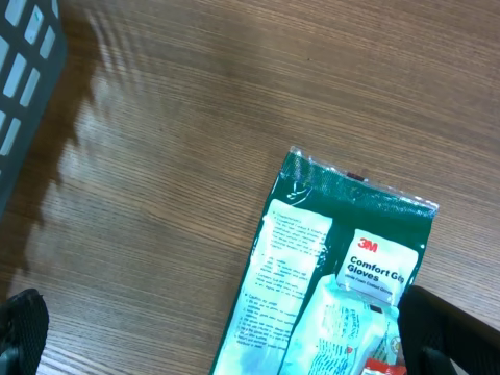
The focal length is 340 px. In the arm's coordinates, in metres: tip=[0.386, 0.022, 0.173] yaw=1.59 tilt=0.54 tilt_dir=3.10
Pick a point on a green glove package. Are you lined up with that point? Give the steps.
Green glove package: pixel (342, 234)
Where the gripper would land: (214, 248)
Error right in the image ≈ 0.103 m
Error up in the image ≈ 0.013 m
Image right, in the arm's axes = (cos(yaw), sin(yaw)) = (cos(1.59), sin(1.59)) = (-0.019, 1.000)
Image up, in the arm's axes = (-sin(yaw), cos(yaw)) = (-1.000, -0.019)
Move = error right × image right + error up × image up = 0.103 × (-0.019, 1.000) + 0.013 × (-1.000, -0.019) = (-0.015, 0.103) m
Target = tip + move = (0.386, 0.022) + (-0.015, 0.103) = (0.371, 0.125) m
Distance to move = √((-0.015)² + 0.103²) = 0.104 m
Lined up (within 0.02 m)? 0.104 ≥ 0.02, so no
